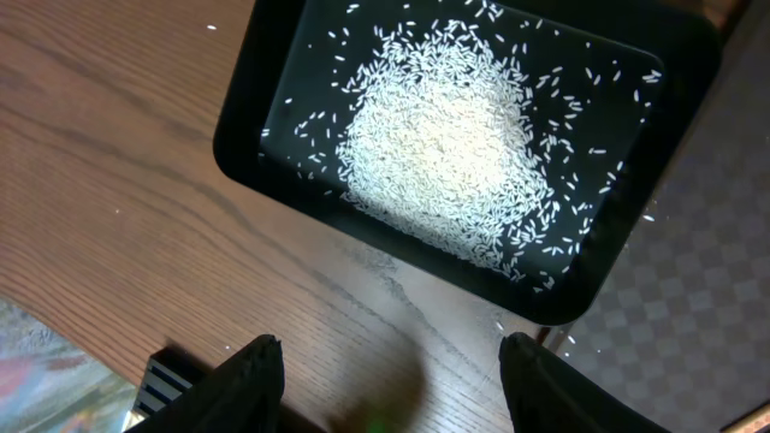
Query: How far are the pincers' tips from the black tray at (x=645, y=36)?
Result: The black tray is 24.6 cm away.
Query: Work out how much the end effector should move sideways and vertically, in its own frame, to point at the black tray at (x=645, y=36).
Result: It's 15.2 cm to the right and 6.7 cm up.
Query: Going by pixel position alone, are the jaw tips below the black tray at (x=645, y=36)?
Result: Yes.
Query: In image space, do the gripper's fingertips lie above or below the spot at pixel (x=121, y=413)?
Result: The gripper's fingertips appear above the spot at pixel (x=121, y=413) in the image.
